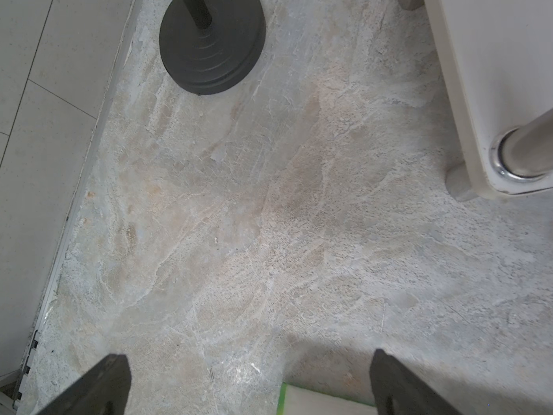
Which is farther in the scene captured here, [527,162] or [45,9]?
[45,9]

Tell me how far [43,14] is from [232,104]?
0.695ft

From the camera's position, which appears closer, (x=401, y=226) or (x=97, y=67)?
(x=401, y=226)

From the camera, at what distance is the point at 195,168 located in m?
0.26

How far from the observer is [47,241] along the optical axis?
298mm

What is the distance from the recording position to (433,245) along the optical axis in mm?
220

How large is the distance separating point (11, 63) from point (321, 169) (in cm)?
31.4

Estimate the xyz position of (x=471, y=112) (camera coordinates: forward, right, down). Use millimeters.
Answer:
(166, 112, -52)

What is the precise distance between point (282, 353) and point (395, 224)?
138mm

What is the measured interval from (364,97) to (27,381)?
439 millimetres

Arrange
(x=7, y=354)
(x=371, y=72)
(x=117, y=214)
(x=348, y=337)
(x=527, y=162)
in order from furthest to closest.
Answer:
(x=7, y=354), (x=117, y=214), (x=371, y=72), (x=348, y=337), (x=527, y=162)

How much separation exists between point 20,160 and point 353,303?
14.21 inches

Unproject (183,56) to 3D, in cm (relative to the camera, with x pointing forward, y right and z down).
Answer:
(25.7, -9.4, -14.0)

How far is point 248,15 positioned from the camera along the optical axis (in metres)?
0.25

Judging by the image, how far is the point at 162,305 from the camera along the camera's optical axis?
0.25 meters

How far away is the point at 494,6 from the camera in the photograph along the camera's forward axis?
173 millimetres

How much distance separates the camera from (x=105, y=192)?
0.27 meters

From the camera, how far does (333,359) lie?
22.0cm

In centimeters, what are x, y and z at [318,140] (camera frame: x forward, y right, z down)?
(24.3, 3.6, -5.6)

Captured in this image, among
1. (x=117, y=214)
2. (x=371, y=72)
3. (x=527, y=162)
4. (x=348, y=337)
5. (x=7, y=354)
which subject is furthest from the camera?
(x=7, y=354)

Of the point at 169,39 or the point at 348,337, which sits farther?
the point at 169,39

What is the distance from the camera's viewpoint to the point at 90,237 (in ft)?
0.88

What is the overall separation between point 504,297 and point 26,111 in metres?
0.46
